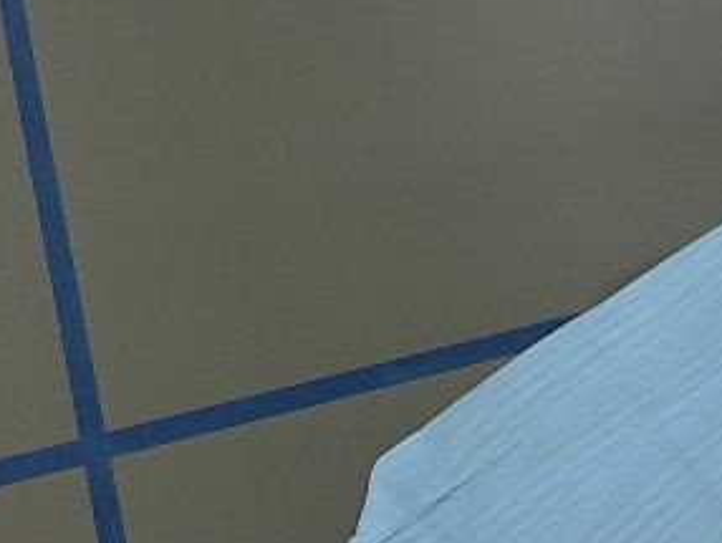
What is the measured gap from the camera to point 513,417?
0.48 metres

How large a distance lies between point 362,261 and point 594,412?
0.11m

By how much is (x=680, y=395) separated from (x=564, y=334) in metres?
0.05

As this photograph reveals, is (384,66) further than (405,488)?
Yes

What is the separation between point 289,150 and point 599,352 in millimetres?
155

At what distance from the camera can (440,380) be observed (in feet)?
1.58

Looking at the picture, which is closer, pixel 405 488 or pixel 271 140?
pixel 405 488

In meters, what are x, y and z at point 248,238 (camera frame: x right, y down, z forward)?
(-0.047, -0.014, 0.490)

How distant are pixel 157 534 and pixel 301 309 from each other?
0.337 ft

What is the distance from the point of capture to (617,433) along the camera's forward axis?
0.48 m

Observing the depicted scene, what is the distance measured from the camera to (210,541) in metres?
0.46

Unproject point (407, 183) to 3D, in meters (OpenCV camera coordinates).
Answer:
(0.020, -0.038, 0.502)

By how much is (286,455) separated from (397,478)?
4.5cm

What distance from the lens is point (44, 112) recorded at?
0.50m

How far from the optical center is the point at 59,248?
1.587ft

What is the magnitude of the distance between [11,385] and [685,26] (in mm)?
332

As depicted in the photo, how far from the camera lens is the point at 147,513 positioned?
462 mm

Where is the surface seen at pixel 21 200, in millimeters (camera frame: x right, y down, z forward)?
(-140, -29, 487)

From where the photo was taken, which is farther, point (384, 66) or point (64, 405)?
point (384, 66)

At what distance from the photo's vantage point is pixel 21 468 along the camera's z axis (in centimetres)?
46.3

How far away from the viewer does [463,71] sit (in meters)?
0.52
